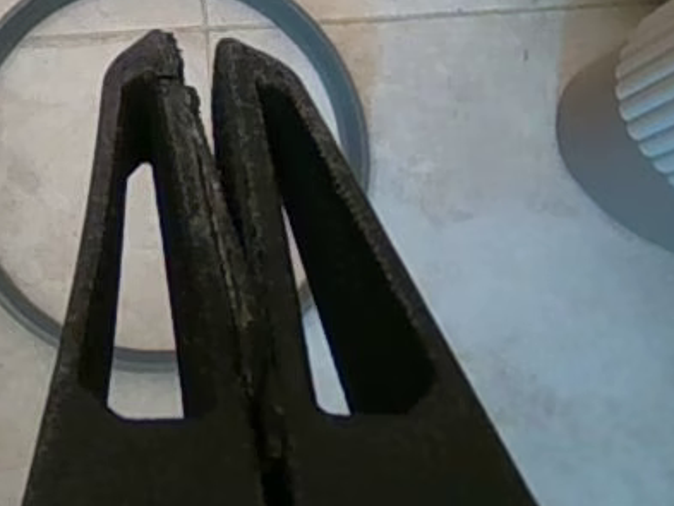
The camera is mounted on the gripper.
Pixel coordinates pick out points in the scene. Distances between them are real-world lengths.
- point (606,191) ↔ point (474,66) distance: 108 mm
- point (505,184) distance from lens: 703 mm
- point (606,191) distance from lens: 690 mm
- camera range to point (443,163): 697 mm
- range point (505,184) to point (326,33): 142 mm
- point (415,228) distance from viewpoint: 688 mm
